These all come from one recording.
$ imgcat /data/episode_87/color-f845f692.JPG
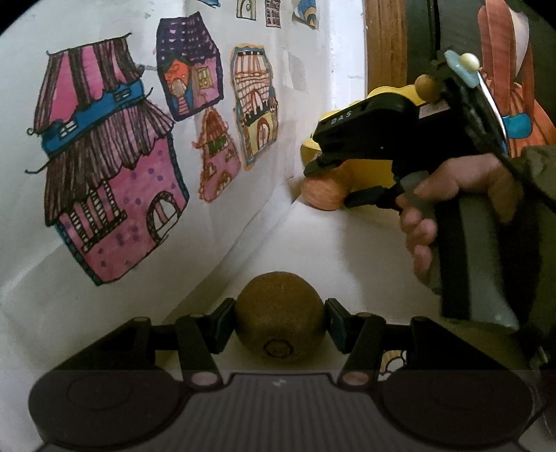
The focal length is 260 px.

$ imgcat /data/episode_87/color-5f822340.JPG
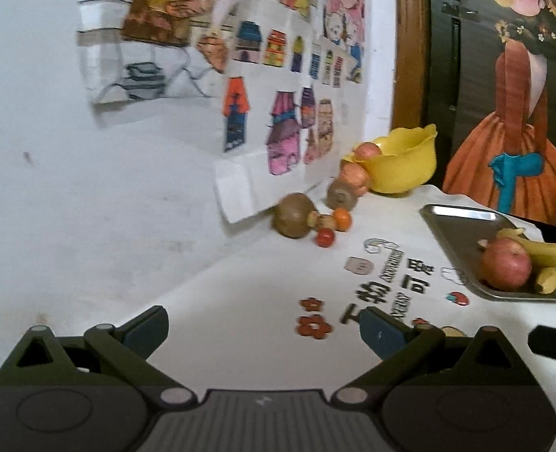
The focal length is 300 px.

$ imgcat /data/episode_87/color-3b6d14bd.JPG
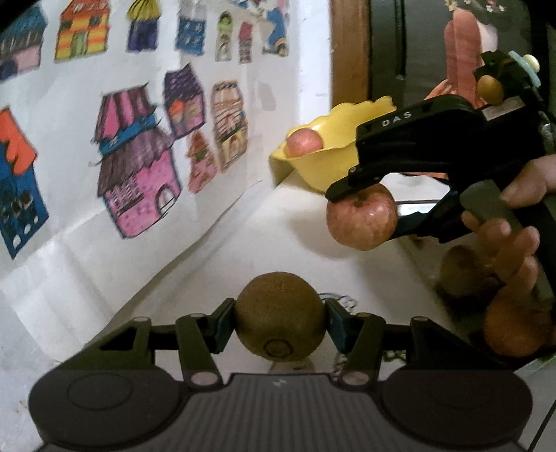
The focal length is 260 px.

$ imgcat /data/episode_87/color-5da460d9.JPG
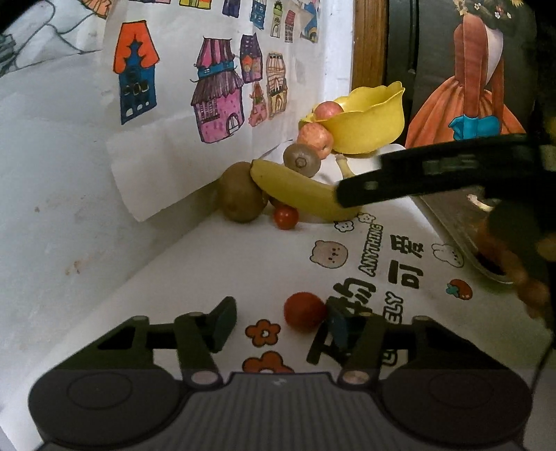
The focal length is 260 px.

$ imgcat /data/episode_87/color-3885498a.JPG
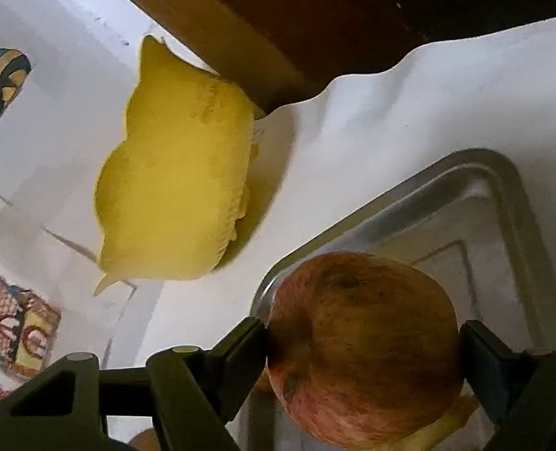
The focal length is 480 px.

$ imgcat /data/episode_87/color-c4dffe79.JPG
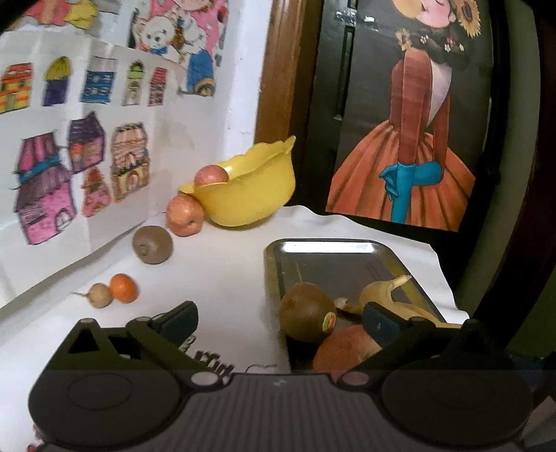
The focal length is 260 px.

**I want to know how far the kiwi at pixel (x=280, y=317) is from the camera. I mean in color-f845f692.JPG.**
119 mm, roughly.

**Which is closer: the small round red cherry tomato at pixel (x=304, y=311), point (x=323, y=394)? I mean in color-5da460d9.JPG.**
Point (x=323, y=394) is closer.

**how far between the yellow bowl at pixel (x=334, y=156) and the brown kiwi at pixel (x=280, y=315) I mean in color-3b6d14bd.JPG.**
About 271 mm apart.

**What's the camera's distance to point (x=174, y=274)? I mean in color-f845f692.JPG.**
The depth is 142 mm.

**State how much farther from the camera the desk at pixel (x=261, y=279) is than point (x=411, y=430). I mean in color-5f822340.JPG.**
263 mm, approximately.

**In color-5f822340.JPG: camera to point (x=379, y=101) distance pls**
About 718 mm from the camera.

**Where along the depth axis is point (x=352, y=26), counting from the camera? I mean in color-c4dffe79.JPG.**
Roughly 570 mm.

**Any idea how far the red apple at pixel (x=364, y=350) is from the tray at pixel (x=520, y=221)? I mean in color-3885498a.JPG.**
About 126 mm, straight-line.

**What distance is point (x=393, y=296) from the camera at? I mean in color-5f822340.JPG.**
Roughly 294 mm from the viewpoint.

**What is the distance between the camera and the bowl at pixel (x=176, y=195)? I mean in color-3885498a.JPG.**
Close to 328 mm.

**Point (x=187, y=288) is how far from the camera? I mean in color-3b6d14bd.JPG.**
Estimated at 238 mm.

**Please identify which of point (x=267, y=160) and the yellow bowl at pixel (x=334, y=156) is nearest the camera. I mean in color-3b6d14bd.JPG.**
It looks like the yellow bowl at pixel (x=334, y=156) is nearer.

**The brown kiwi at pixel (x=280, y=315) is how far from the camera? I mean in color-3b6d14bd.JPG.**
Estimated at 118 mm.

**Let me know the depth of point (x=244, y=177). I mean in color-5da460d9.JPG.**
It's 240 mm away.

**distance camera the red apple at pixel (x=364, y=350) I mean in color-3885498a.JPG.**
It's about 113 mm away.

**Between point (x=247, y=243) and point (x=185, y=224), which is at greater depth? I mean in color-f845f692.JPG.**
Point (x=247, y=243) sits farther back.

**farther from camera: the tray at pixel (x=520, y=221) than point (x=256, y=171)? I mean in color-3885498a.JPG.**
no

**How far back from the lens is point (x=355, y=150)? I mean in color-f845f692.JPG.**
Estimated at 192 mm.

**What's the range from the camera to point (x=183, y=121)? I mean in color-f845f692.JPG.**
The depth is 126 mm.

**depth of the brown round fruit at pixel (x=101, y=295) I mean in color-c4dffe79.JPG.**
That's 221 mm.

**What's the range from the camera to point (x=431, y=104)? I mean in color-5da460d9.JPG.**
Roughly 679 mm from the viewpoint.

